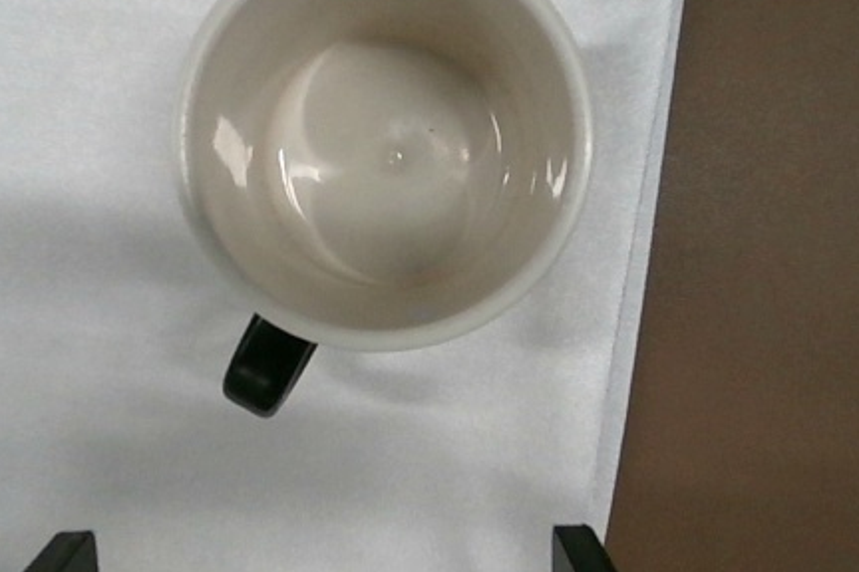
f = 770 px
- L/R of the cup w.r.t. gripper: right
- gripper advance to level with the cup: 9.8 cm
